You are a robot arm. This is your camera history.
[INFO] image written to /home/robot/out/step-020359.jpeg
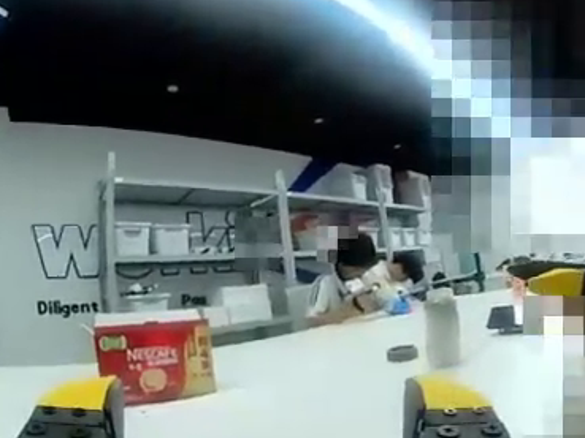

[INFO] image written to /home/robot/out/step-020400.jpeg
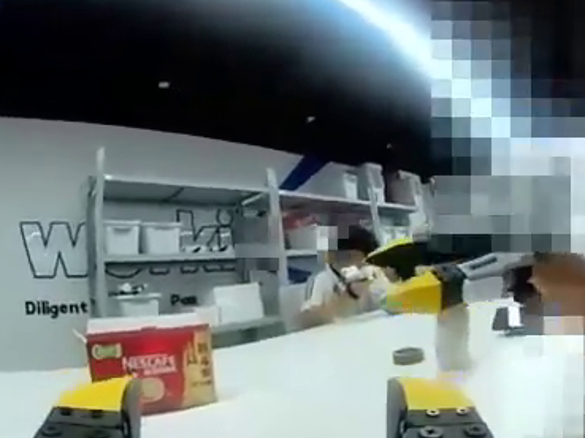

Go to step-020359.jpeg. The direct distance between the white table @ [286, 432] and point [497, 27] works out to 2.95 metres.
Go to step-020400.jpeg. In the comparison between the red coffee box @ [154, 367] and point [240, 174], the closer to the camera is the red coffee box @ [154, 367].
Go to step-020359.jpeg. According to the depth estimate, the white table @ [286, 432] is 0.42 metres from the camera.
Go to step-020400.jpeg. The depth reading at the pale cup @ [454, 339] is 0.59 metres.
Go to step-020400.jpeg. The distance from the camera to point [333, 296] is 1.69 metres.
